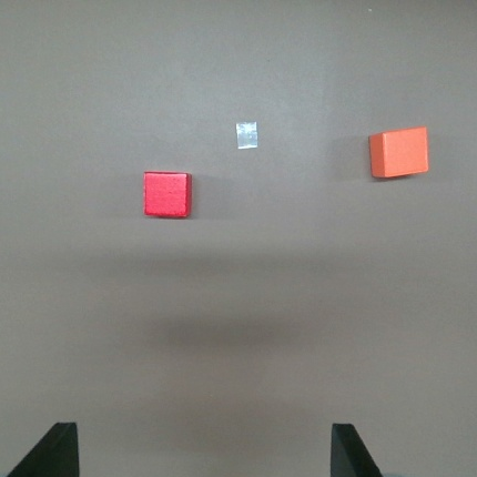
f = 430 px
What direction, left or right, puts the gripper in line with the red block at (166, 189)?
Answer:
left
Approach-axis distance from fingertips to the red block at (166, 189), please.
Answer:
32.2 centimetres
